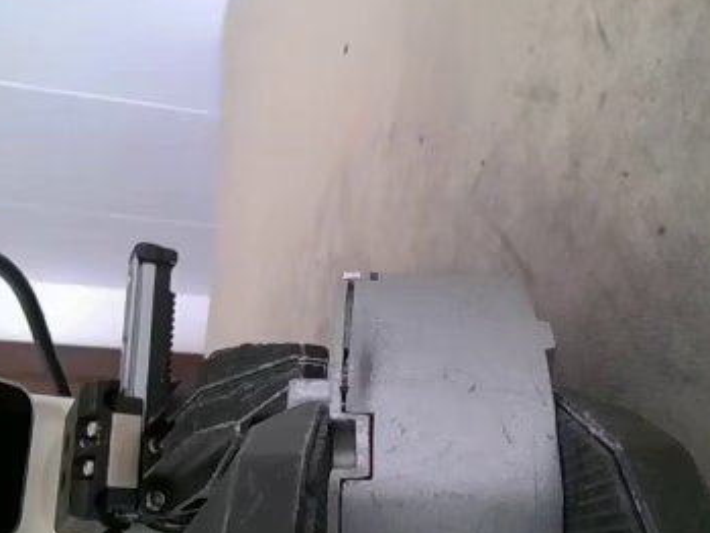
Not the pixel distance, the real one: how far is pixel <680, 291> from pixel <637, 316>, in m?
Around 0.010 m.
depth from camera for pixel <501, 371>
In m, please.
Around 0.094 m.
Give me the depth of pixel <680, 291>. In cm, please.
Around 11.3 cm.
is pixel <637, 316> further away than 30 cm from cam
No.
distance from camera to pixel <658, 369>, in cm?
Around 11.5 cm.
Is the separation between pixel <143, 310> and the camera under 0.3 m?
Yes.
